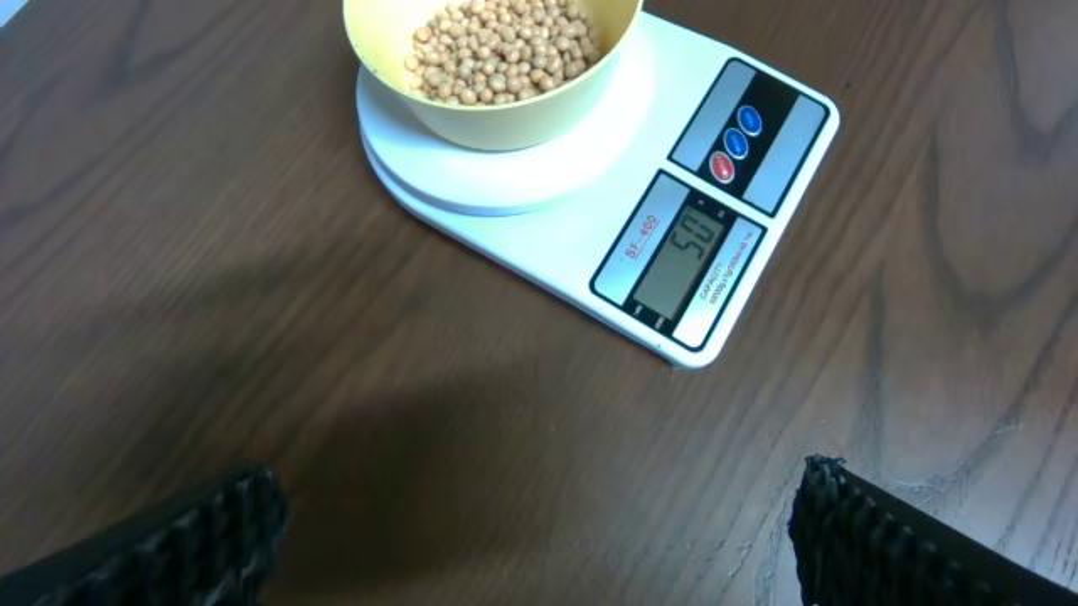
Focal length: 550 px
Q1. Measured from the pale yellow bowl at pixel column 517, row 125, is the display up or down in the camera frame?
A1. down

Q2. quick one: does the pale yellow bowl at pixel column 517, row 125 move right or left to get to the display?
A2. right

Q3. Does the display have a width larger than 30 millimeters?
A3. No

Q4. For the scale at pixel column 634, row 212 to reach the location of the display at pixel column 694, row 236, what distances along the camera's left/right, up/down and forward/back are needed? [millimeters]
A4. 26 right, 11 down, 3 back

